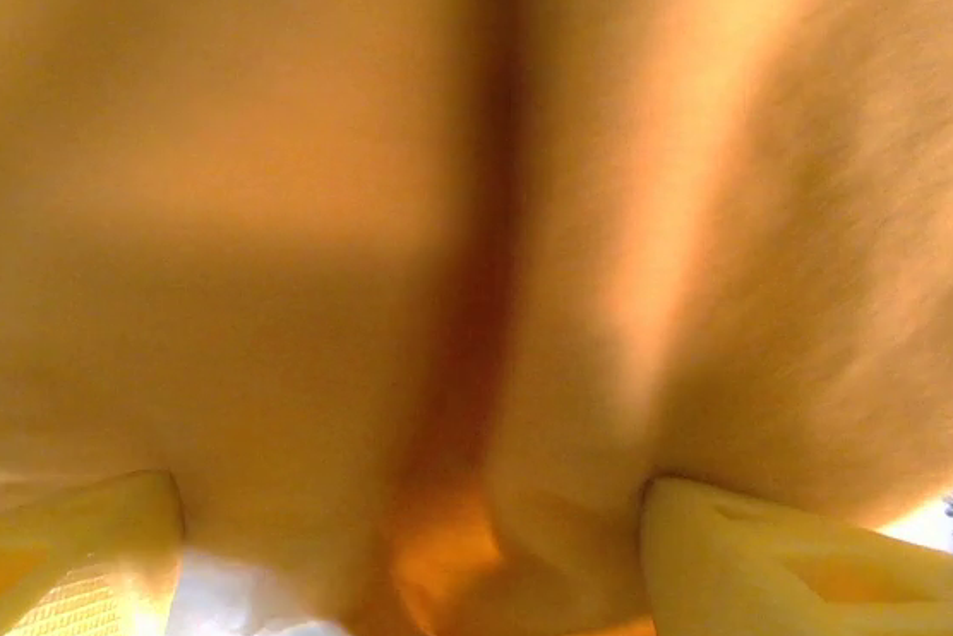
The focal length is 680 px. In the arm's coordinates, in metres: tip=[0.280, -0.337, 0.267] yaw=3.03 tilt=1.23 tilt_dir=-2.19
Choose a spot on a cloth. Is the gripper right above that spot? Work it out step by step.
Cloth: pixel (338, 235)
Where the gripper would land: (366, 514)
Gap right in the picture: about -0.029 m
Gap up in the picture: about 0.026 m
Picture right, in the arm's axes = (cos(yaw), sin(yaw)) = (cos(3.03), sin(3.03)) = (-0.994, 0.111)
Picture up, in the arm's axes = (-sin(yaw), cos(yaw)) = (-0.111, -0.994)
Move = gap right * picture right + gap up * picture up = -0.029 * (-0.994, 0.111) + 0.026 * (-0.111, -0.994) = (0.026, -0.029) m
New position = tip + move = (0.280, -0.337) + (0.026, -0.029) = (0.306, -0.366) m
Distance to move = sqrt(0.026^2 + (-0.029)^2) = 0.039 m
Lined up (within 0.02 m)? 0.039 >= 0.02, so no
